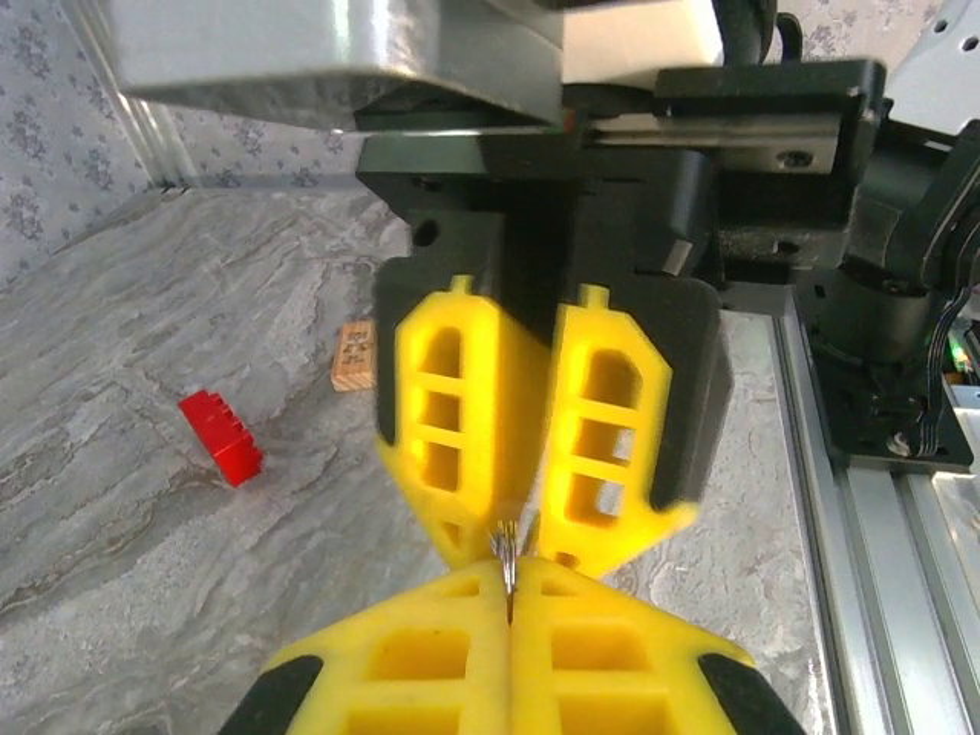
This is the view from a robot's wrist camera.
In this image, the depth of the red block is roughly 0.362 m.
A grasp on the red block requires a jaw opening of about 0.023 m.
